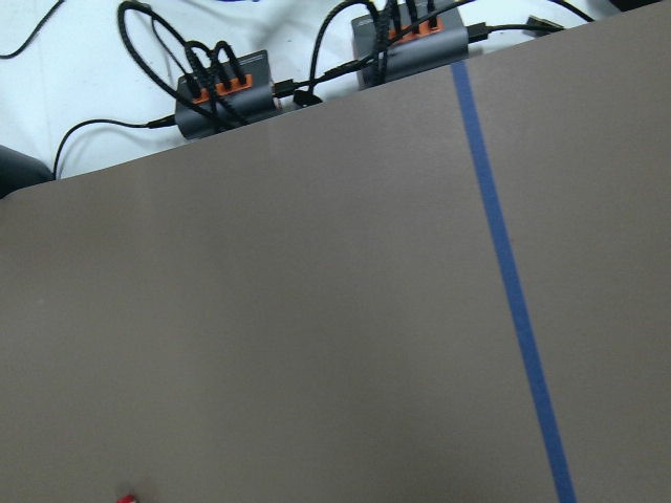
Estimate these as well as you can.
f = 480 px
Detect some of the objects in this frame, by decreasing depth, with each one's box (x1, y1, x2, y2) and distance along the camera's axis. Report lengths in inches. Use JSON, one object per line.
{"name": "black cable", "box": [52, 115, 176, 180], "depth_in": 17.5}
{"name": "black cable", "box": [210, 41, 250, 126], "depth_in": 16.5}
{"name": "black cable", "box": [211, 53, 233, 91], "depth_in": 16.5}
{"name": "black cable", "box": [373, 0, 397, 85], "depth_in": 14.9}
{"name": "blue tape strip", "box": [451, 62, 577, 503], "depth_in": 12.5}

